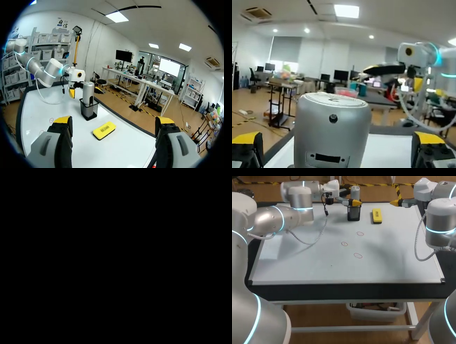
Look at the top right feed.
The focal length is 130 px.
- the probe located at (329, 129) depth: 6 cm
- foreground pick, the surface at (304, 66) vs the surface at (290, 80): the surface at (290, 80)
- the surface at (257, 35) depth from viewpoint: 425 cm
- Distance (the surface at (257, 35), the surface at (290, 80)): 410 cm
